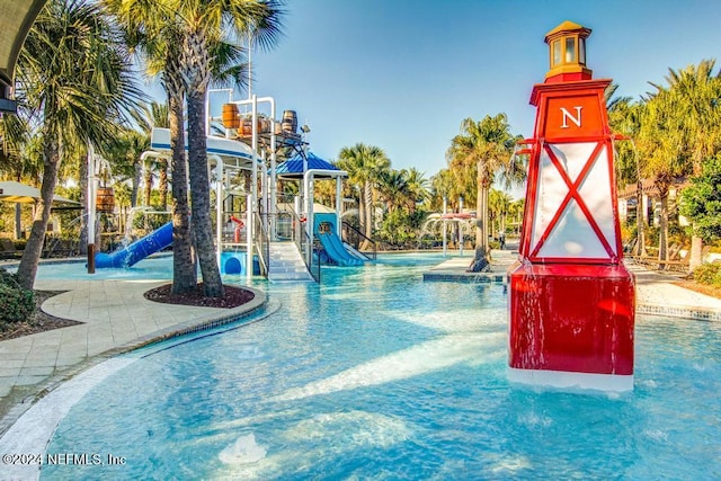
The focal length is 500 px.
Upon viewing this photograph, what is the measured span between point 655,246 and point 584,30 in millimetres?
21703

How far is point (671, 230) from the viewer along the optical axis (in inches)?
863

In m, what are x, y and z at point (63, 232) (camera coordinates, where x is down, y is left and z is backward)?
(-0.47, 17.63, -29.69)

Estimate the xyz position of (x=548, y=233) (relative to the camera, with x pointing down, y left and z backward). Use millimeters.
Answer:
(-77, -2146, -5719)

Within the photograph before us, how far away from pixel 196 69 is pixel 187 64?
0.88 ft

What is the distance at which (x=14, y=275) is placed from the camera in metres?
8.69

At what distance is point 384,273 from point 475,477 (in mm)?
15416

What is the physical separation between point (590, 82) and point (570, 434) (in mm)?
3674

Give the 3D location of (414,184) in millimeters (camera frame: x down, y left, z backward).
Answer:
(-5366, -5098, -47625)

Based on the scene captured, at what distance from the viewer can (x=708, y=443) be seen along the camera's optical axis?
4.18 m

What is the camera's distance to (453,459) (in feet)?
12.9

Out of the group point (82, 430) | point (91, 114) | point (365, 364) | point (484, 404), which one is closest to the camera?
point (82, 430)

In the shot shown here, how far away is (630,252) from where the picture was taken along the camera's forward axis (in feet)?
82.5

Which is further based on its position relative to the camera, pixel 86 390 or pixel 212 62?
pixel 212 62

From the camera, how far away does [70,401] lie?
15.1ft

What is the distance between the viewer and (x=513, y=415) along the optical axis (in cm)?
482

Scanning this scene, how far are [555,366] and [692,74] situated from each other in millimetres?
13376

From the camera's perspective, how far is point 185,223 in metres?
10.8

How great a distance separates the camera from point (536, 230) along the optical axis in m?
5.73

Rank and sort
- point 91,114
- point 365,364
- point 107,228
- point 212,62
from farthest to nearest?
point 107,228
point 212,62
point 91,114
point 365,364

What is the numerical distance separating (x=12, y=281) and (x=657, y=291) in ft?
44.0

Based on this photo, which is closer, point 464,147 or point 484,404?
point 484,404

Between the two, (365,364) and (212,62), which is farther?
(212,62)
